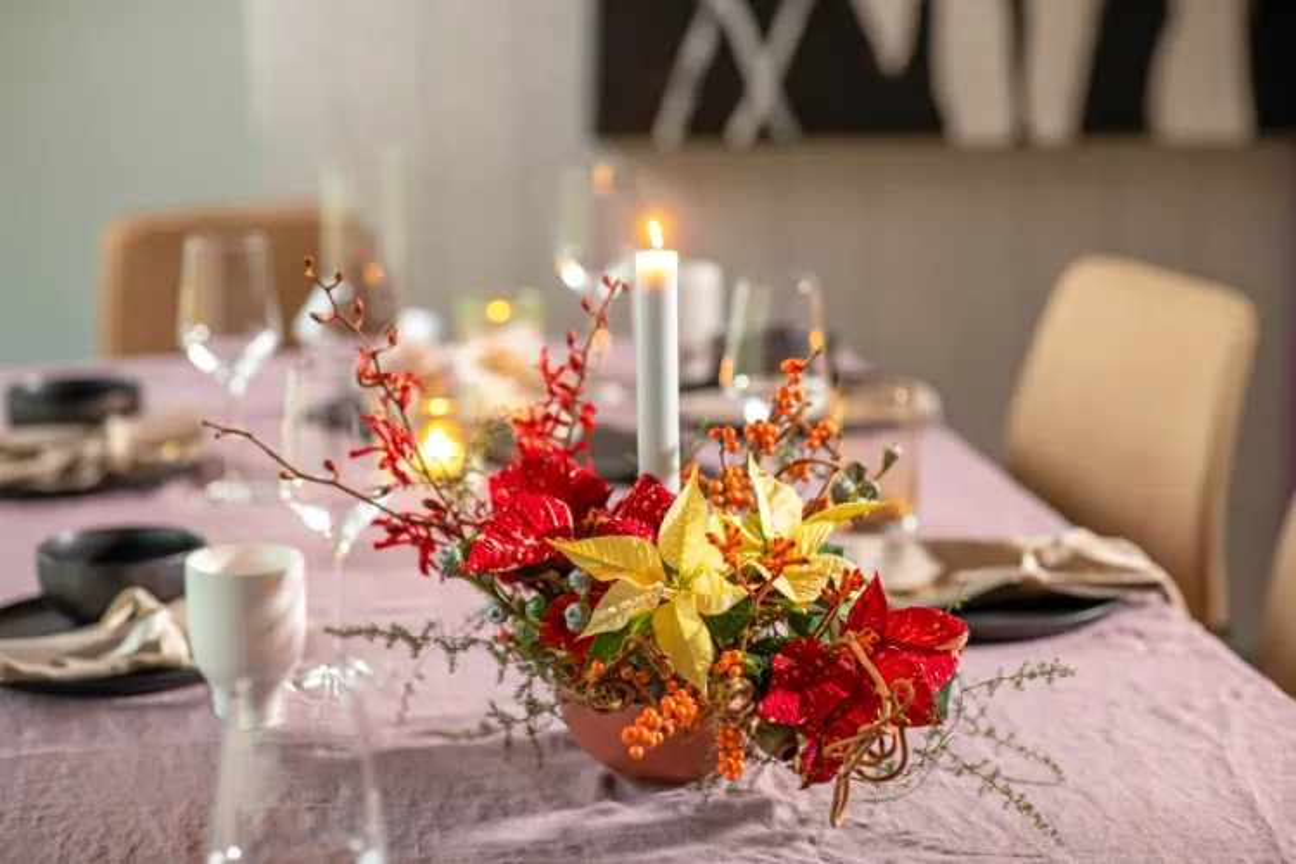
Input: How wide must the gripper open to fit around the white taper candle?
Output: About 0.02 metres, judging by the image.
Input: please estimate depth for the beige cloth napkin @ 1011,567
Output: Around 1.97 metres.
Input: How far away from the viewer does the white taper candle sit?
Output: Depth: 1.59 metres.
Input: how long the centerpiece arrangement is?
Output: Best guess, 0.52 metres.
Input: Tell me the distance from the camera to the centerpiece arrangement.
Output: I'd say 1.53 metres.
